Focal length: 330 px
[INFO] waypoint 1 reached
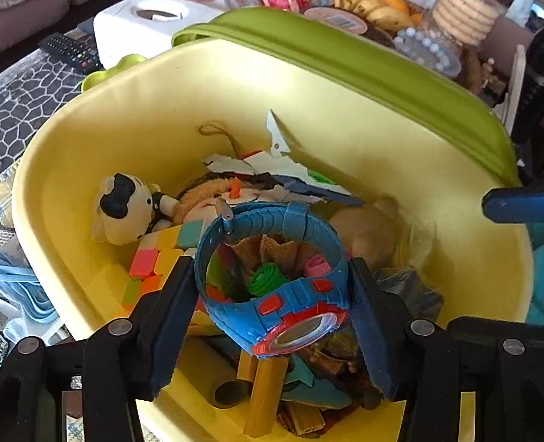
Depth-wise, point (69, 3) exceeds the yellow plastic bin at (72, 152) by 54 cm.
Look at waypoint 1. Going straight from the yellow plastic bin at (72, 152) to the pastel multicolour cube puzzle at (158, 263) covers 8 cm.
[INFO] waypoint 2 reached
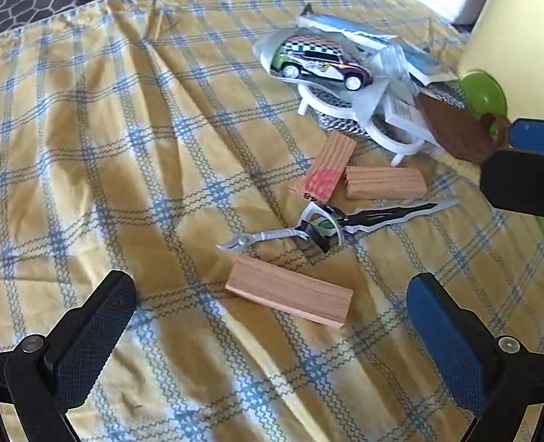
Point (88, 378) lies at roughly 7 cm from the camera.
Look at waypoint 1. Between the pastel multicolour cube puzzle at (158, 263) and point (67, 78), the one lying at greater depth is point (67, 78).
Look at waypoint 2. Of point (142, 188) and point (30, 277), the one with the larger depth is point (142, 188).
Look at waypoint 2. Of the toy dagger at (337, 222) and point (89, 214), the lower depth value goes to point (89, 214).
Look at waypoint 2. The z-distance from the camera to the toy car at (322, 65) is 17 cm.
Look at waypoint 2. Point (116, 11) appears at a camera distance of 21 cm.
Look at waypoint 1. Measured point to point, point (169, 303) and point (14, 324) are 20 cm apart.
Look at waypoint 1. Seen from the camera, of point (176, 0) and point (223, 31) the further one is point (176, 0).
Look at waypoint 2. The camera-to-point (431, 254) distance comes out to 16 cm.
